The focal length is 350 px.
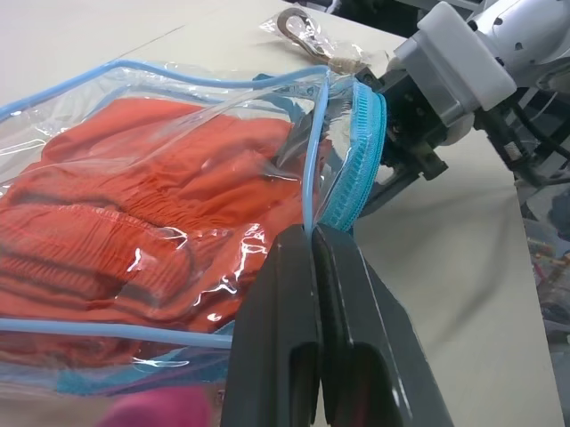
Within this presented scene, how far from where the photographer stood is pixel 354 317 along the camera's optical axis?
6.1cm

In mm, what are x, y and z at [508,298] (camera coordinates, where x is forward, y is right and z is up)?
(237, 153, -57)

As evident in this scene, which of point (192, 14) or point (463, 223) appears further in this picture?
point (192, 14)

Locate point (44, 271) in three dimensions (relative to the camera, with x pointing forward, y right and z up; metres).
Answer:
(0.109, -0.075, -0.018)

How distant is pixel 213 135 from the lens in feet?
0.521

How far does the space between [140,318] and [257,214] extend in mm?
51

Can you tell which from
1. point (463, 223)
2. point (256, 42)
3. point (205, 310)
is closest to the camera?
point (205, 310)

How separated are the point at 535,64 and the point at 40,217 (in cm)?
25.1

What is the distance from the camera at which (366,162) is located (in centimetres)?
11.6

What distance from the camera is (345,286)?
6.7cm

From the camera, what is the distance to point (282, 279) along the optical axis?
0.068 m

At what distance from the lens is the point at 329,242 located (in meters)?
0.079

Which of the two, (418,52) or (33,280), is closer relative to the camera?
(33,280)

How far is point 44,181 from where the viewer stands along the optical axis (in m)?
0.139

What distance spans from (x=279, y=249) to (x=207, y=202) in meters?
0.064

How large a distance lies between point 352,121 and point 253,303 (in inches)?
3.29

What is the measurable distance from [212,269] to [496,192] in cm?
30.1

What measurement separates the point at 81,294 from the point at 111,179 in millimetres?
51

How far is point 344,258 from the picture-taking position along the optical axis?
74 millimetres

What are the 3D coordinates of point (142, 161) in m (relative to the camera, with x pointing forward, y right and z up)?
(0.147, -0.060, 0.023)

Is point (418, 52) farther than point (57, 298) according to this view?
Yes

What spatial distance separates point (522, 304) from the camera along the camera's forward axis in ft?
0.772

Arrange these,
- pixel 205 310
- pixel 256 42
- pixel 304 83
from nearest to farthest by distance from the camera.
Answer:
pixel 205 310
pixel 304 83
pixel 256 42
